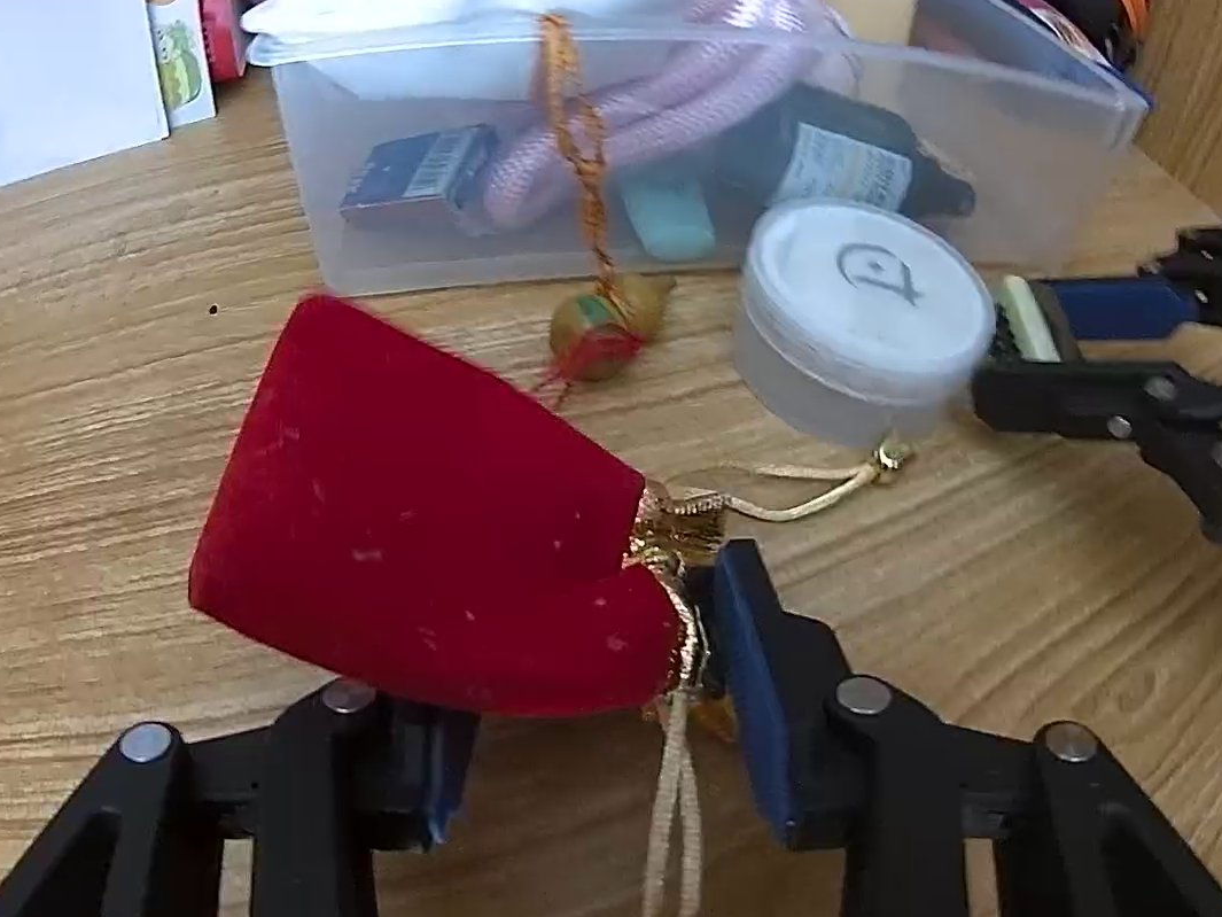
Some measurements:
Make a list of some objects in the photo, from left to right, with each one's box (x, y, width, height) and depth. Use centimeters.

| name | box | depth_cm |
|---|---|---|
| dark bottle | [713, 83, 263, 139] | 17.2 |
| round white plastic container | [733, 200, 262, 249] | 14.8 |

